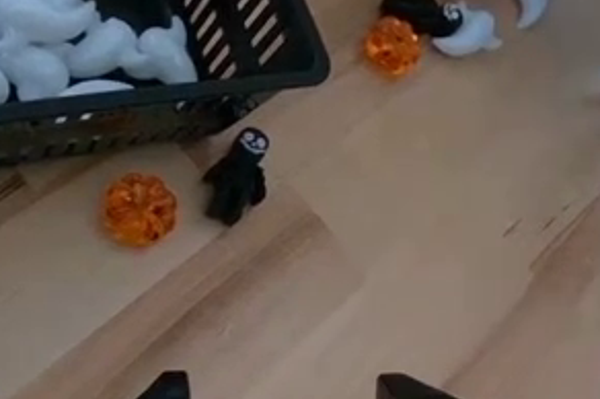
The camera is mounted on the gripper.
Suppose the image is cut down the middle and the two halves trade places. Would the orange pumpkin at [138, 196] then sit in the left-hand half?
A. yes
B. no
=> B
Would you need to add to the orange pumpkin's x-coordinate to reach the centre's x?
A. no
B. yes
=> B
